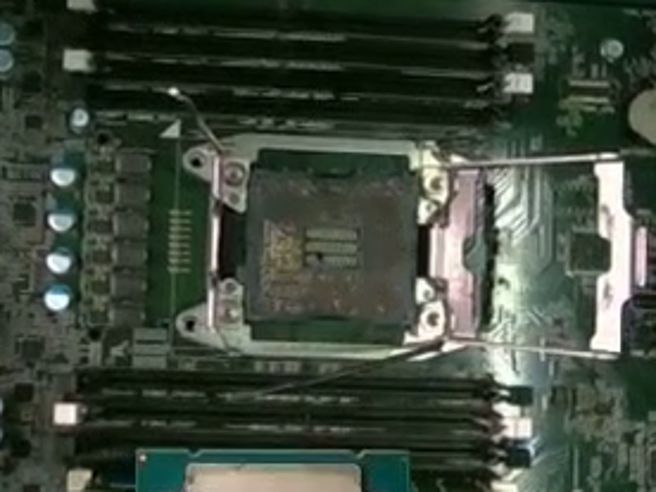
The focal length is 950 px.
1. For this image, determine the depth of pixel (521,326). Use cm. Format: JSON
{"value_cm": 34}
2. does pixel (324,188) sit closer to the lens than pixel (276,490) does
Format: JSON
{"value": false}
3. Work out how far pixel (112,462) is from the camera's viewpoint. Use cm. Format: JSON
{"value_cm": 31}
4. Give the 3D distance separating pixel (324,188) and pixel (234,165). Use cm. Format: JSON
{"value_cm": 3}
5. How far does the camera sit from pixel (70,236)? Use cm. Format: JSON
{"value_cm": 31}
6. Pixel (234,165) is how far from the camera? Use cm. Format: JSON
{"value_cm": 31}
